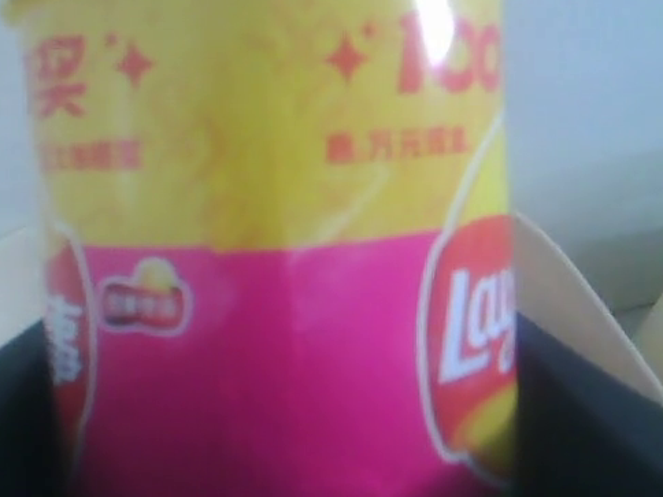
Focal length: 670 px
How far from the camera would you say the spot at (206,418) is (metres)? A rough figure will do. About 0.07 metres
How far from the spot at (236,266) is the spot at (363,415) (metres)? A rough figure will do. About 0.02 metres
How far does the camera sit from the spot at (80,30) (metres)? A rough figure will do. About 0.07 metres
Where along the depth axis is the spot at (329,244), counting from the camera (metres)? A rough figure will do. About 0.07 metres
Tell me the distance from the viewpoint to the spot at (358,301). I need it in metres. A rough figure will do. About 0.07 metres
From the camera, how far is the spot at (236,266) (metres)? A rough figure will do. About 0.07 metres
